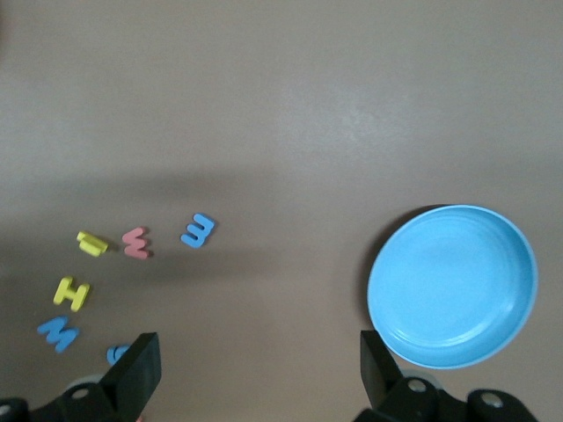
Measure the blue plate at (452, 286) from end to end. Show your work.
Real size: about 19.7 cm
Opposite edges: (368, 286), (537, 286)
Size in pixels = 537 - 368 = 169 px
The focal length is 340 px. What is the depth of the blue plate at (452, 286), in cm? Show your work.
Distance = focal length * real size / size in pixels = 340 * 19.7 / 169 = 39.6 cm
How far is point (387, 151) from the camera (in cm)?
38.2
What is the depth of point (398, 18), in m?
0.358
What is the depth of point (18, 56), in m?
0.345
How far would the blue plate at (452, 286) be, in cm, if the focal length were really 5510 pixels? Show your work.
Distance = focal length * real size / size in pixels = 5510 * 19.7 / 169 = 642.3 cm
